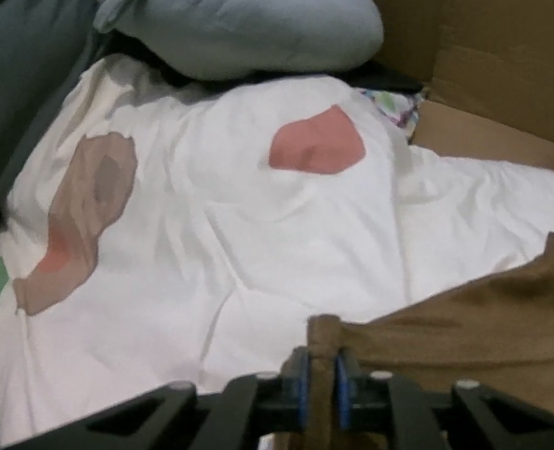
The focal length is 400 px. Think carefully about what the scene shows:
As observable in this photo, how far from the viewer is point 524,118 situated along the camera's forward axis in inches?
16.25

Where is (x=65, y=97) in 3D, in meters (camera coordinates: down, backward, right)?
(-0.115, -0.297, -0.185)

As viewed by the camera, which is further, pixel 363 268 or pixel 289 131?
pixel 289 131

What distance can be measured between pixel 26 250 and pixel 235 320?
19.4 centimetres

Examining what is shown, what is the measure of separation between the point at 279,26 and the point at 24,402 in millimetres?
305

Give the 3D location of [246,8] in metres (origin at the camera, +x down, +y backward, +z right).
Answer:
(-0.165, -0.266, -0.026)

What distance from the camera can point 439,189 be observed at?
11.04 inches

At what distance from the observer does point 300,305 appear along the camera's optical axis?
0.668 ft

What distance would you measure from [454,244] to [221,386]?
0.168 meters

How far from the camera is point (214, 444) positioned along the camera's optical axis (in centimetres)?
6.6

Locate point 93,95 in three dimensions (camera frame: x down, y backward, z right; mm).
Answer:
(-117, -308, -163)

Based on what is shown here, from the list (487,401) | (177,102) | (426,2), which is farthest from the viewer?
(426,2)

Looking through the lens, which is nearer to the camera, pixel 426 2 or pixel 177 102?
pixel 177 102

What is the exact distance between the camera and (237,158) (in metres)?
0.253

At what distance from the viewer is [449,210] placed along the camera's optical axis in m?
0.263

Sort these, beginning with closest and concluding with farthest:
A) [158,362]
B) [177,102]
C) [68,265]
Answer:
[158,362], [68,265], [177,102]

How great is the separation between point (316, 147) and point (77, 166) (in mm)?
179

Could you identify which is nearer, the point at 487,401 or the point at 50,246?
the point at 487,401

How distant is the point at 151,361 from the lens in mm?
191

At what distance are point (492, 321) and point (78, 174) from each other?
0.960ft

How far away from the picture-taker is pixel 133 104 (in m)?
0.304

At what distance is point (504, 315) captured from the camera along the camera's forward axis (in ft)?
0.604

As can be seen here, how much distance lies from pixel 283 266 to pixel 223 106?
13.3 centimetres
